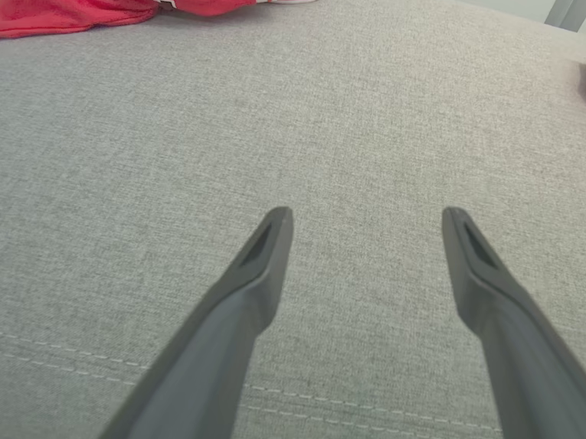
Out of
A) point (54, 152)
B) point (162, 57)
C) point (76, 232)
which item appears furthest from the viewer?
point (162, 57)

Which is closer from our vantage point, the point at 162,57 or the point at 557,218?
the point at 557,218

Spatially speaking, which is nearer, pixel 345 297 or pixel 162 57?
pixel 345 297

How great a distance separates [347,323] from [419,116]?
14.7cm

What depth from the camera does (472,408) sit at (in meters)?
0.156

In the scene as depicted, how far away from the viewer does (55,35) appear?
0.952ft

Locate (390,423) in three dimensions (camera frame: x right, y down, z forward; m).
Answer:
(0.042, 0.089, 0.161)

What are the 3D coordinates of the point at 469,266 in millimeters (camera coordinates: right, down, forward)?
(39, 11, 78)

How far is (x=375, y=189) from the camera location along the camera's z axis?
202mm

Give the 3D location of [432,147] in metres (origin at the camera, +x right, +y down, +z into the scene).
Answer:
(0.086, -0.045, 0.221)

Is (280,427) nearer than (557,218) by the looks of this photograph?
Yes

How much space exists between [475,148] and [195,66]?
0.637ft

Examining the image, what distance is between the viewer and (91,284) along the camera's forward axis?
0.179m

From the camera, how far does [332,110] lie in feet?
0.774

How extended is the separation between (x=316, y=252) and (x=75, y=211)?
0.117 meters

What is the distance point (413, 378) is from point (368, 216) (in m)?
0.080

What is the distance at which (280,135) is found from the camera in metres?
0.222

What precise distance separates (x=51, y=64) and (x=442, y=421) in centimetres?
31.1

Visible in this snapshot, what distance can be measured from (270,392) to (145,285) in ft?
0.238

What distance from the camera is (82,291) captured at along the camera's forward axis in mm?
179

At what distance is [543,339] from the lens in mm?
61

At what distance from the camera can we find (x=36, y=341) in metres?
0.176

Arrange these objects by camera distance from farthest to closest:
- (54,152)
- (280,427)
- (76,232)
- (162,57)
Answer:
(162,57), (54,152), (76,232), (280,427)
